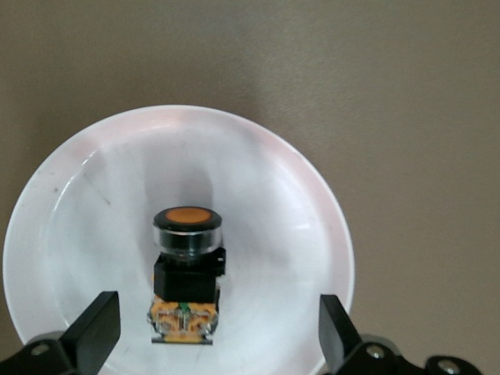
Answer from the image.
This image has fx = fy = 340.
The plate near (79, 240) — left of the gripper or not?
Yes

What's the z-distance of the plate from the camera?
Approx. 7.4 inches

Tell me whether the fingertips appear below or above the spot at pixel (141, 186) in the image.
Below

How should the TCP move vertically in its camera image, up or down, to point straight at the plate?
Up

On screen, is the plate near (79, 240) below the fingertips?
No

